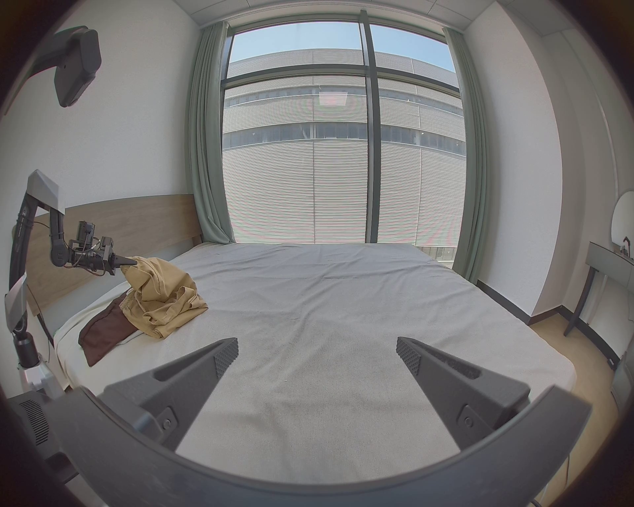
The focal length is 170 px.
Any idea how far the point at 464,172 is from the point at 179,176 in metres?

2.68 m or so.

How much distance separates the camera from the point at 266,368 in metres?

Close to 0.35 m.

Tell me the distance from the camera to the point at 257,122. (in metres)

1.29 m or so.

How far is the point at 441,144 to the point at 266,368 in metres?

Around 2.00 m, point to point.

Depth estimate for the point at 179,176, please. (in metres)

Approximately 1.21 m.

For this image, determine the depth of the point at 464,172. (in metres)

That's 1.23 m.

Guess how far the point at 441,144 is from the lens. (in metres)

The point at 441,144 sits about 1.20 m away.

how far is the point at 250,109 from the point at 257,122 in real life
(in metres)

That's roughly 0.18 m.

